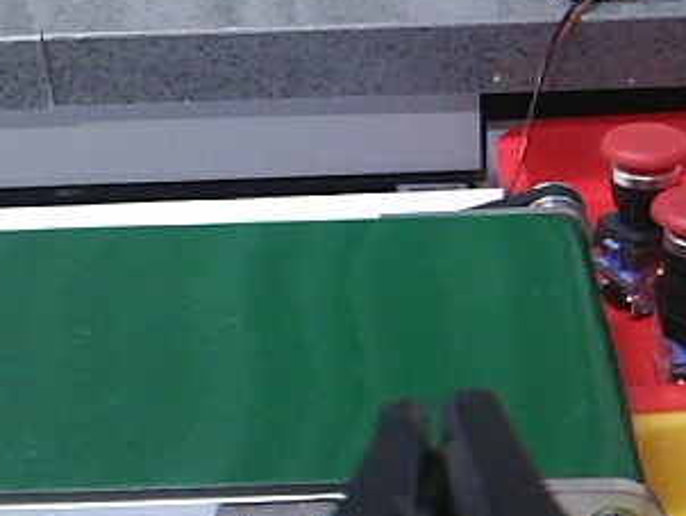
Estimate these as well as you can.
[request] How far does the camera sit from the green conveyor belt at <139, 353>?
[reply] 35.8 centimetres
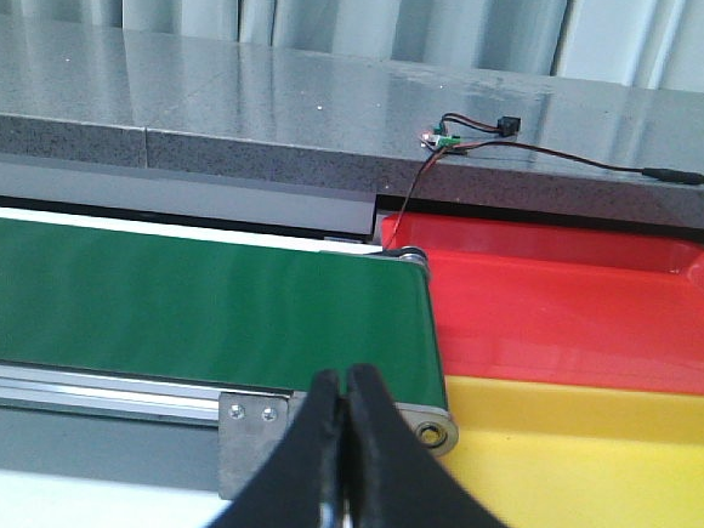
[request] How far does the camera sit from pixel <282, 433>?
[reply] 29.2 centimetres
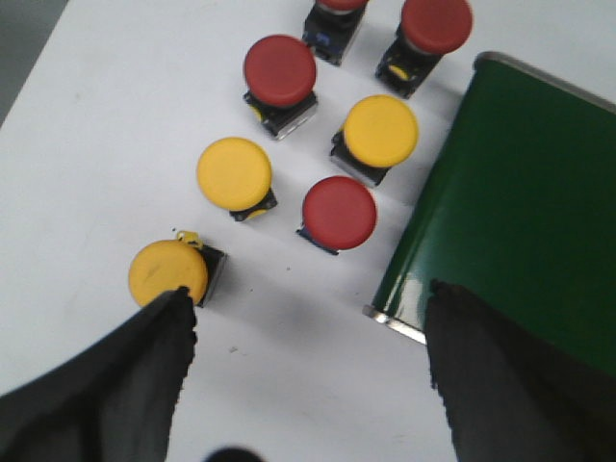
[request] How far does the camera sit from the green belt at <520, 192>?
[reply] 24.9 centimetres
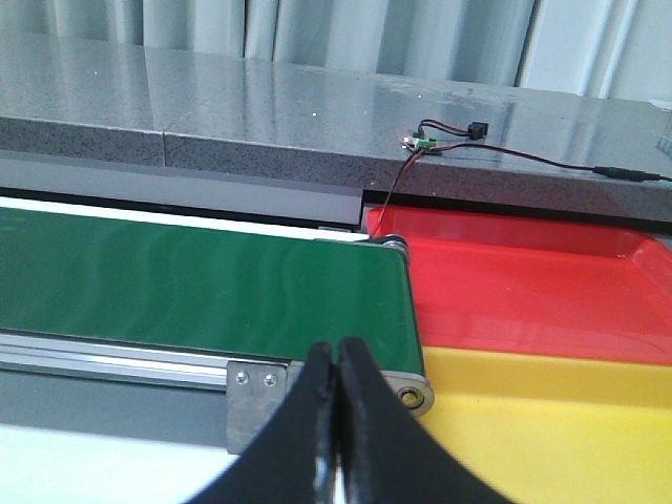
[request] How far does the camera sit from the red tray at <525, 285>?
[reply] 52.8 centimetres
